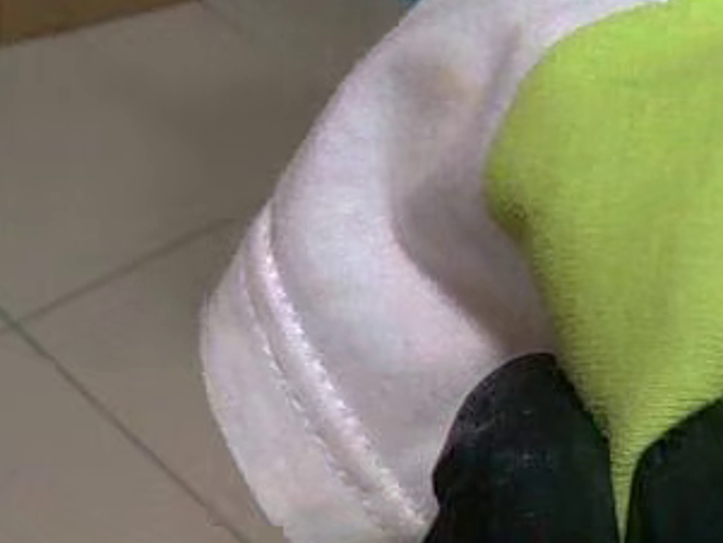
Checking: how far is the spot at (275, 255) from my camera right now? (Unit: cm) That's 12.5cm.
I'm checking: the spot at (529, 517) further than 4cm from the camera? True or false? True.
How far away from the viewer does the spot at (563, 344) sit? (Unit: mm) The camera is 79mm from the spot at (563, 344).
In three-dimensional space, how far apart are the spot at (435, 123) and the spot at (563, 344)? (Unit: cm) roughly 4.0cm
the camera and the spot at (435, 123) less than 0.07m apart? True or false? False.
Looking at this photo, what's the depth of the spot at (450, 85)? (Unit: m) Looks like 0.110m.
